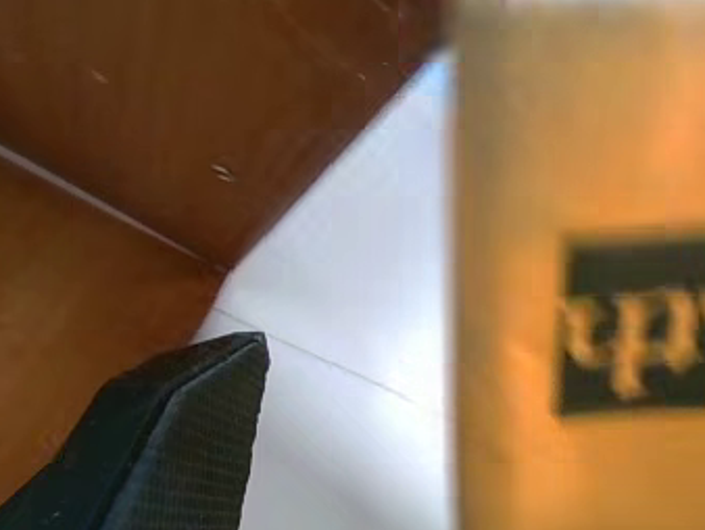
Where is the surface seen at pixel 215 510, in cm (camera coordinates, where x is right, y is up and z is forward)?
(-1.3, -2.4, 8.3)

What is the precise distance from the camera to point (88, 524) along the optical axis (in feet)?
0.205

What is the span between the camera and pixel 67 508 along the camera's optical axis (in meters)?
0.064

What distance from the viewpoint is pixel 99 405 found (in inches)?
2.98

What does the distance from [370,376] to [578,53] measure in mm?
288

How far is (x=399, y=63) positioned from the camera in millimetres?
122

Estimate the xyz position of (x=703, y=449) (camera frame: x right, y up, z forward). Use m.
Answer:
(0.025, -0.013, 0.056)

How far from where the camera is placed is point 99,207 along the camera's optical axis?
296mm

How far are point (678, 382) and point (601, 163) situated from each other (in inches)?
0.66

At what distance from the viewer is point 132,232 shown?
0.298 meters

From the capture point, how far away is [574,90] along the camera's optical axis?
0.161ft

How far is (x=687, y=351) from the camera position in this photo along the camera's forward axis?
53 mm

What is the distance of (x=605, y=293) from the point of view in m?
0.051

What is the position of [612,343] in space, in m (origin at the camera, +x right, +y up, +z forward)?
(0.017, -0.005, 0.052)
